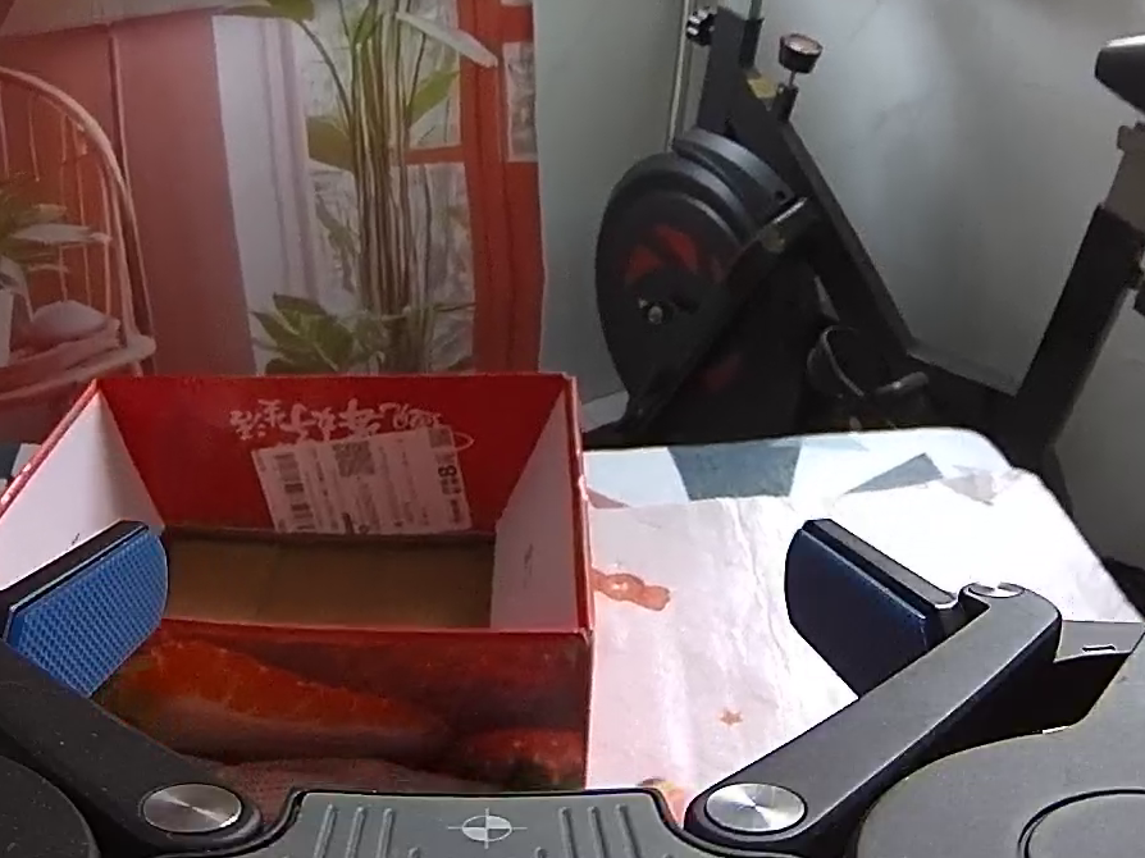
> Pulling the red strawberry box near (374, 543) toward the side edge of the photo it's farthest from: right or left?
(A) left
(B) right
B
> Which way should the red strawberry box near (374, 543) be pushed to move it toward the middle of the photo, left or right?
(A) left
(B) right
B
